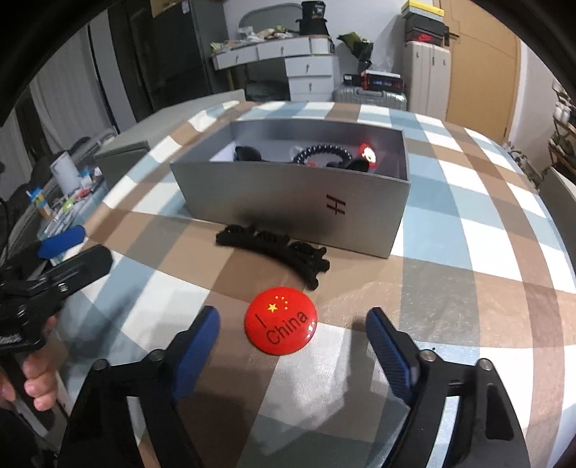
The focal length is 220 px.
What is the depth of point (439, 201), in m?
0.19
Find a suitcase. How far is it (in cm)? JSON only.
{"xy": [352, 95], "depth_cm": 108.1}
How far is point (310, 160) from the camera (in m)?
0.20
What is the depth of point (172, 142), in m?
0.36
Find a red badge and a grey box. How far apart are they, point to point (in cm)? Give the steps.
Red badge: at (280, 320), depth ≈ 12.4 cm
Grey box: at (341, 208), depth ≈ 13.3 cm
Difference across the image ≈ 7.6 cm
Depth difference = 13.3 − 12.4 = 0.9 cm
Distance = √(difference across the image² + depth difference²) = √(7.6² + 0.9²) = 7.7 cm
